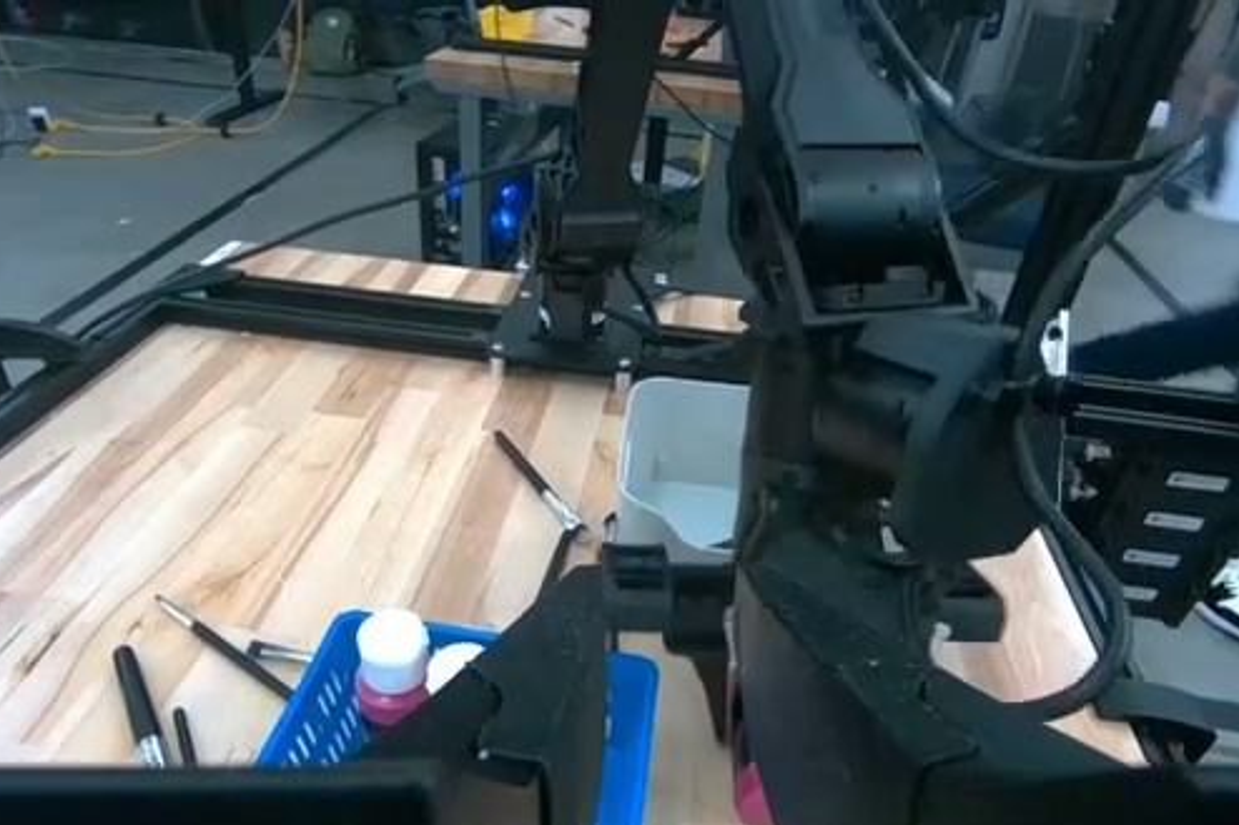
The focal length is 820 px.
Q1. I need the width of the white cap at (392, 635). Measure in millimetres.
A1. About 26 millimetres.

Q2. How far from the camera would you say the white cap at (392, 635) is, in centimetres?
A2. About 32 centimetres.

